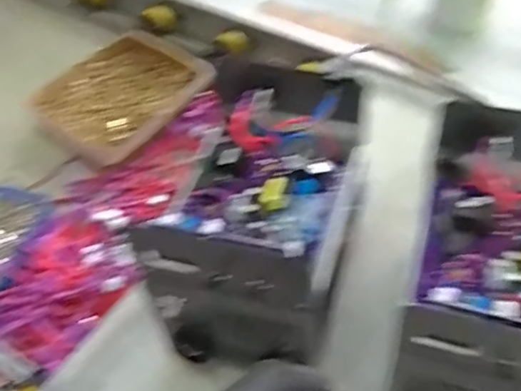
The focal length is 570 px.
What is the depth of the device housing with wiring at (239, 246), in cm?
52.6
